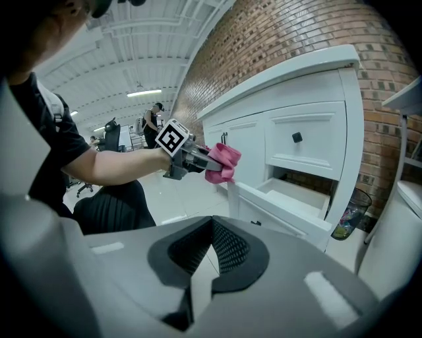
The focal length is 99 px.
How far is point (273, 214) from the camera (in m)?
0.187
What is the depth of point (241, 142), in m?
0.522
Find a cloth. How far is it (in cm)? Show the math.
Location: (224, 162)
Edge pixels: (216, 184), (226, 146)
Apparent size = √((226 - 216)² + (184 - 146)²) = 39 px
Real size ≈ 11.2 cm
Distance from the camera = focal length · real size / apparent size = 99 · 11.2 / 39 = 28.4 cm
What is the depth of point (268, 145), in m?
0.378
